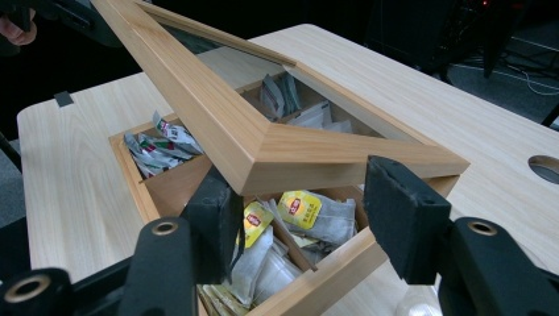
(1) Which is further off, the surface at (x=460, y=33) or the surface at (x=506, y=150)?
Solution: the surface at (x=460, y=33)
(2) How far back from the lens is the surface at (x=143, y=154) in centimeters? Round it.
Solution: about 26 centimetres
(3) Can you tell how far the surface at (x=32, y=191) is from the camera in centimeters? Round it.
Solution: about 33 centimetres
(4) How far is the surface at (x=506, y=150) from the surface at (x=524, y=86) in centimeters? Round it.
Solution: about 173 centimetres
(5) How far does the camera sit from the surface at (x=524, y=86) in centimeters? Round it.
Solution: about 163 centimetres
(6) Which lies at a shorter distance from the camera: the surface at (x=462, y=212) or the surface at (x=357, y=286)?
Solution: the surface at (x=357, y=286)
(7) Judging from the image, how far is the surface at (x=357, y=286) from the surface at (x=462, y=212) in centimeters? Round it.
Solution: about 14 centimetres
